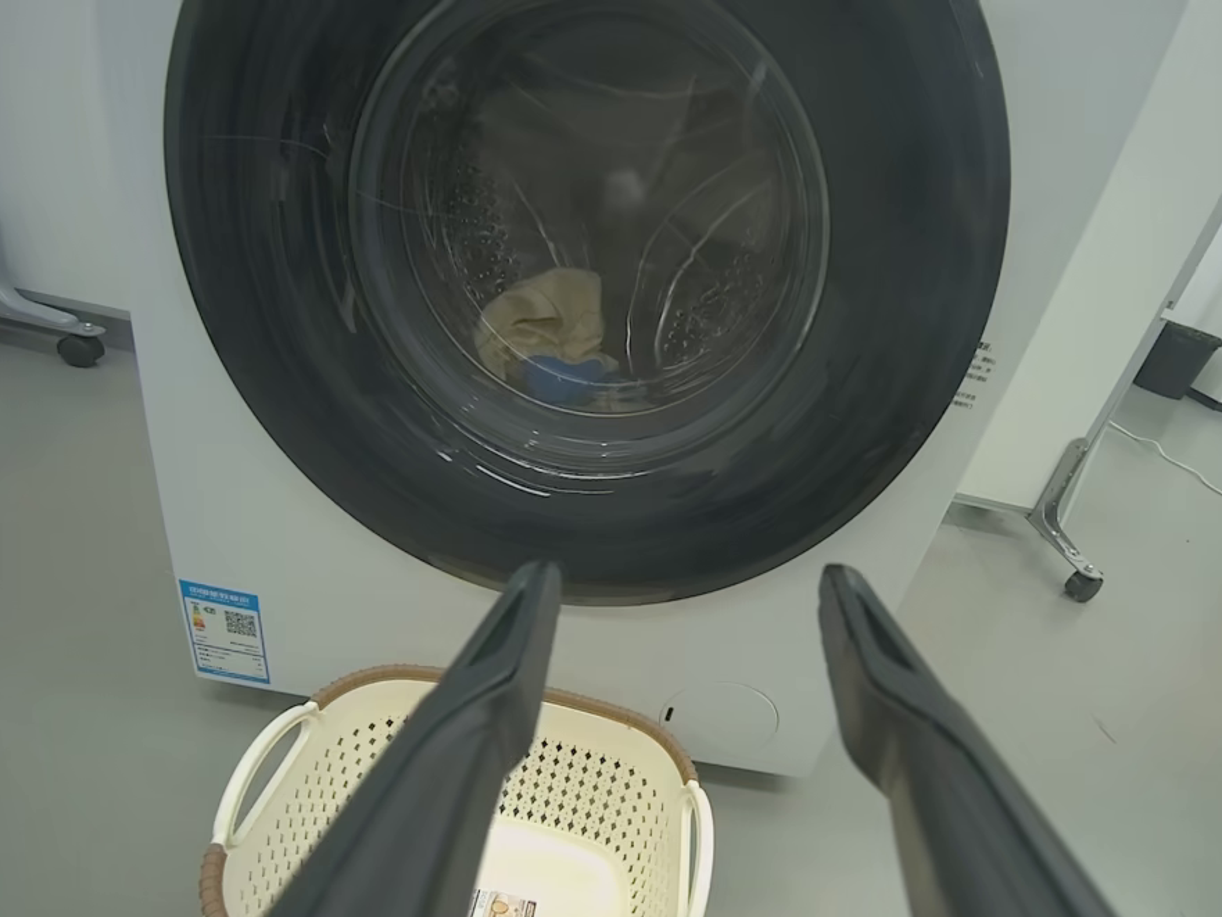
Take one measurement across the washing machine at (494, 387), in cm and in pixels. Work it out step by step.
Actual size ~ 58.2 cm
Opposite edges: (143, 387), (1000, 387)
Apparent size = 1000 - 143 = 857 px
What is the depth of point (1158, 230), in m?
1.04
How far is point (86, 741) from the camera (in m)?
0.54
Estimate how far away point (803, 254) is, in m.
0.42
